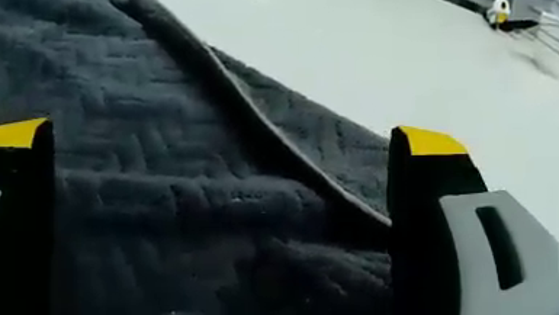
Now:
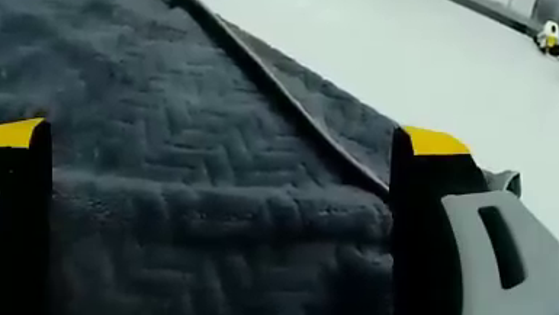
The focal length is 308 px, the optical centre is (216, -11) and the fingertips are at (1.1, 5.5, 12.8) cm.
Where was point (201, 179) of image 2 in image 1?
[143, 168]
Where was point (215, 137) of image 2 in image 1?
[140, 127]
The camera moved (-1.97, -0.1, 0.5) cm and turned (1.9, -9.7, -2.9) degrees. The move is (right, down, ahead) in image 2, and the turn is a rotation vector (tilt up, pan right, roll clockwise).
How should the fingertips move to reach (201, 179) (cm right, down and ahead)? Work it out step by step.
Match in image 1: (143, 168)
Lens distortion: too large to triangulate
Depth by eye ≈ 13.8 cm
Right of the camera ≈ -0.8 cm
Down from the camera ≈ 9.9 cm
From the fingertips = (right, down, depth) - fingertips = (-0.8, 9.9, 13.8) - (1.1, 5.5, 12.8) = (-1.9, 4.4, 1.0) cm
Is that point where the fingertips would close? no
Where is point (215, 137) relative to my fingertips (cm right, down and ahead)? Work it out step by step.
Match in image 1: (140, 127)
Lens distortion: too large to triangulate
Depth by eye ≈ 17.1 cm
Right of the camera ≈ -0.1 cm
Down from the camera ≈ 8.9 cm
From the fingertips = (right, down, depth) - fingertips = (-0.1, 8.9, 17.1) - (1.1, 5.5, 12.8) = (-1.2, 3.4, 4.3) cm
Is that point where the fingertips would close? no
